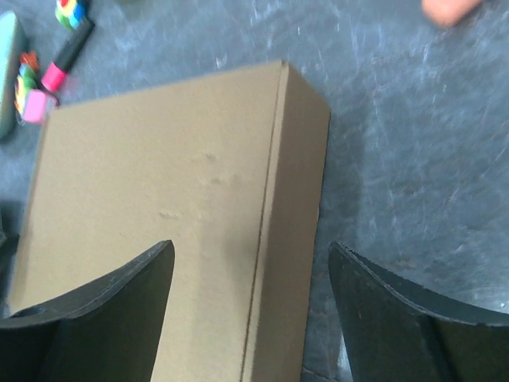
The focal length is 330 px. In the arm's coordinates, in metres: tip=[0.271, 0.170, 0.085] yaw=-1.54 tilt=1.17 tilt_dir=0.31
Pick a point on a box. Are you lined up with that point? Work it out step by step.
Box: at (207, 164)
Going straight down, the gripper lands at: (267, 250)
Gap right in the image ≈ -0.034 m
Gap up in the image ≈ 0.050 m
Image right, in the arm's axes = (cos(yaw), sin(yaw)) = (cos(-1.54), sin(-1.54)) = (0.031, -1.000)
Image up, in the arm's axes = (-sin(yaw), cos(yaw)) = (1.000, 0.031)
Move = gap right × image right + gap up × image up = -0.034 × (0.031, -1.000) + 0.050 × (1.000, 0.031) = (0.049, 0.036) m
Target = tip + move = (0.271, 0.170) + (0.049, 0.036) = (0.320, 0.206) m
Distance to move = √(0.049² + 0.036²) = 0.061 m
Lined up (within 0.02 m)? 0.061 ≥ 0.02, so no
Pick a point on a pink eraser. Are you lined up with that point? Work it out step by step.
Pink eraser: at (40, 103)
Going straight down, the gripper lands at: (267, 250)
Gap right in the image ≈ -0.353 m
Gap up in the image ≈ 0.209 m
Image right, in the arm's axes = (cos(yaw), sin(yaw)) = (cos(-1.54), sin(-1.54)) = (0.031, -1.000)
Image up, in the arm's axes = (-sin(yaw), cos(yaw)) = (1.000, 0.031)
Move = gap right × image right + gap up × image up = -0.353 × (0.031, -1.000) + 0.209 × (1.000, 0.031) = (0.198, 0.359) m
Target = tip + move = (0.271, 0.170) + (0.198, 0.359) = (0.469, 0.529) m
Distance to move = √(0.198² + 0.359²) = 0.410 m
Lined up (within 0.02 m)? 0.410 ≥ 0.02, so no
